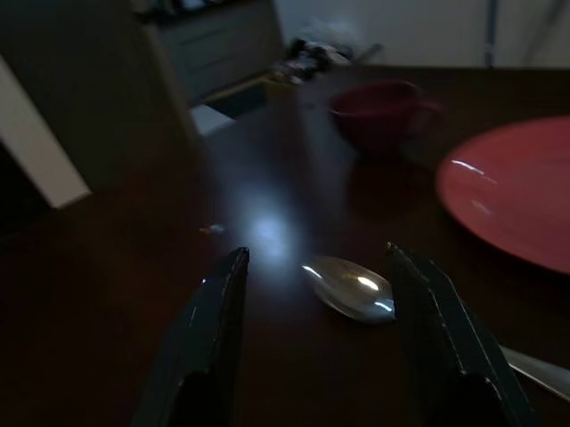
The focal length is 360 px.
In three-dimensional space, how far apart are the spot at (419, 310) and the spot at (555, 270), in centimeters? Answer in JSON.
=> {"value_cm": 17.3}
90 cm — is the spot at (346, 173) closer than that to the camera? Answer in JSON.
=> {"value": true}
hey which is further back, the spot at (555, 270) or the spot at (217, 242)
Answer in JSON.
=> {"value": "spot at (217, 242)"}
